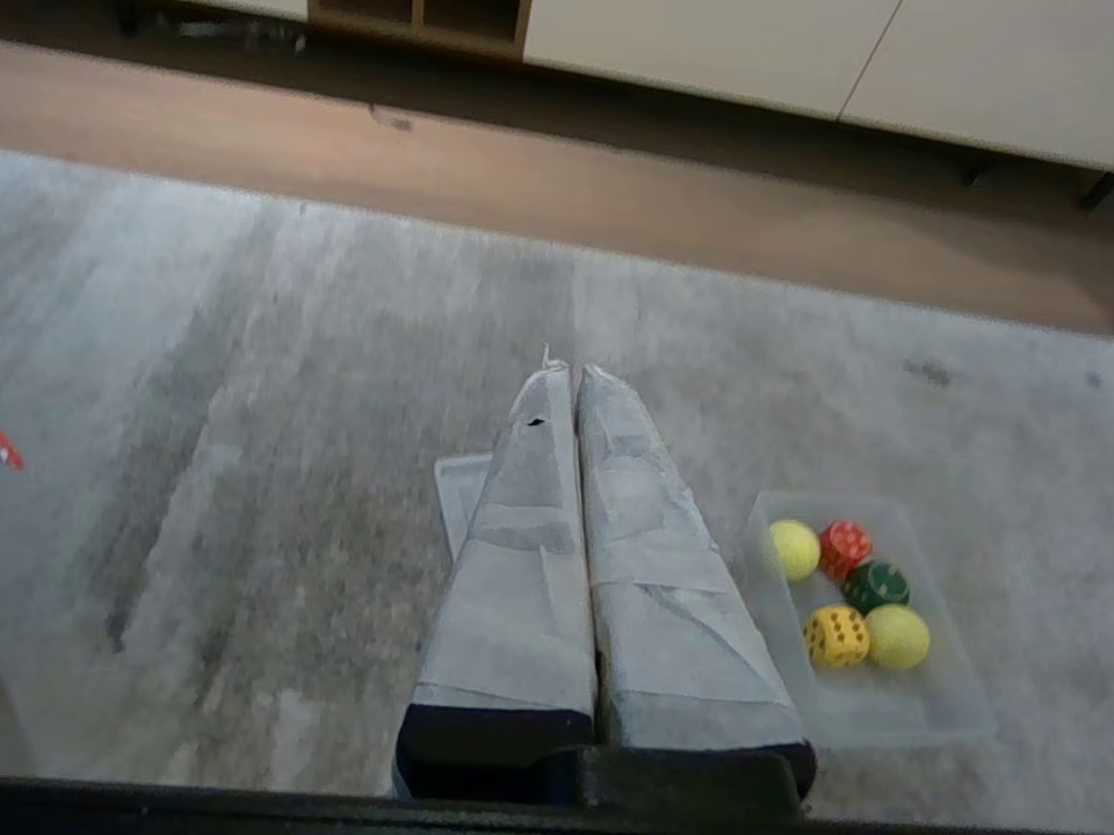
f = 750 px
Sorting the image centre and the yellow die seen at (838, 641) by x ascending, which comes first, the object or the centre?
Answer: The centre.
Which vertical edge of the picture, right or left, is furthest from the yellow die seen at (838, 641)?
Answer: Left.
